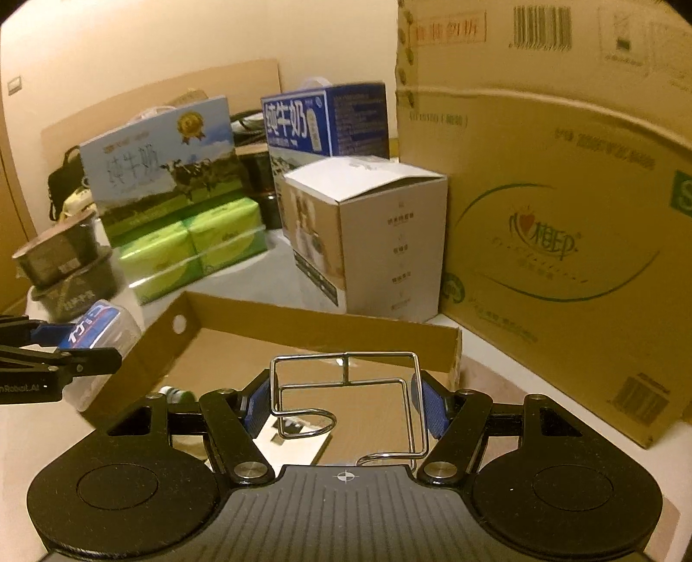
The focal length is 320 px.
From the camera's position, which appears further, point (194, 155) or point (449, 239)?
point (194, 155)

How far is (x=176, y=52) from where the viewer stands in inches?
43.47

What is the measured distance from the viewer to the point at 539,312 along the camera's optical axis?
0.908ft

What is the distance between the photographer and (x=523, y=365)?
31.8 cm

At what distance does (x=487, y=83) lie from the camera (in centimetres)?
21.8

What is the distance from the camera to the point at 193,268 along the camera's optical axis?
0.509 m

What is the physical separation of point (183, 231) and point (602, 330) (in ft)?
1.882

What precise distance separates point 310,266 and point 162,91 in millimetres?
1506

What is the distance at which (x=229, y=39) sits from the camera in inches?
47.98

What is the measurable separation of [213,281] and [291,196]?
0.867 feet

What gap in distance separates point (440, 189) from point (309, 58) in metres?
1.426

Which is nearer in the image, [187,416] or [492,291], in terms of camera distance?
[187,416]

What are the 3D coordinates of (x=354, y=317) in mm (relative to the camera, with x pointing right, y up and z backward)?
(9, -17, -315)

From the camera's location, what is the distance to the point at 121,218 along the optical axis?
0.449 meters

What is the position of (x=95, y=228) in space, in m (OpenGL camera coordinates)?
(-0.490, 0.139, -0.488)

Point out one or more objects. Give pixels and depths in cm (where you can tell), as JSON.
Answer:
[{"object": "bent wire rack", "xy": [346, 389]}, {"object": "floss box", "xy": [100, 329], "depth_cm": 18.5}]

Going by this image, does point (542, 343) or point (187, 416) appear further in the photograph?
point (542, 343)

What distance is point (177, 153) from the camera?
45.4cm
